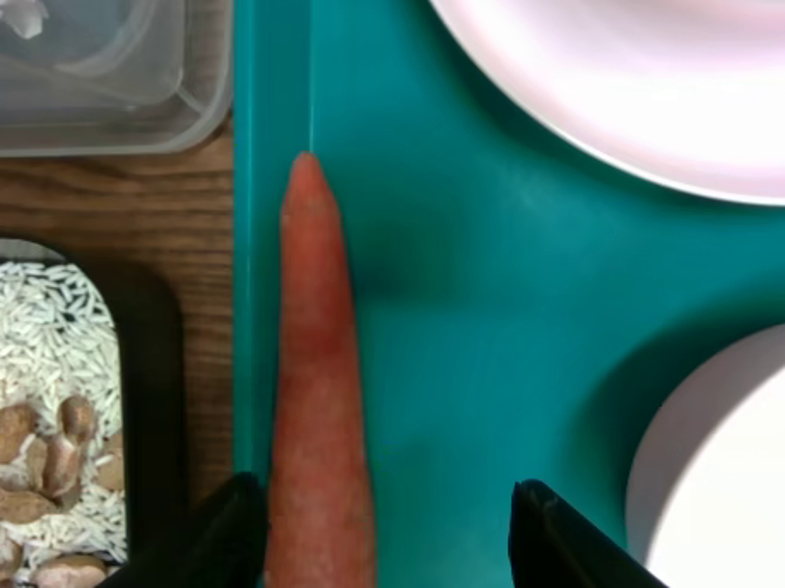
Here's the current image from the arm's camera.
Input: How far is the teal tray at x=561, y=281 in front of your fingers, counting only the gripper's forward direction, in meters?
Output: 0.063 meters in the pointing direction.
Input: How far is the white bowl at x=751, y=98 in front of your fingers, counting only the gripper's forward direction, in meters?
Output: 0.068 meters in the pointing direction.
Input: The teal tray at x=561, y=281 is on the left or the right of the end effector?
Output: Easy: right.
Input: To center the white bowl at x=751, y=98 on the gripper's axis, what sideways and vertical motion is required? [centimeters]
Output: Move 8.6 centimeters to the right and 5.9 centimeters up.
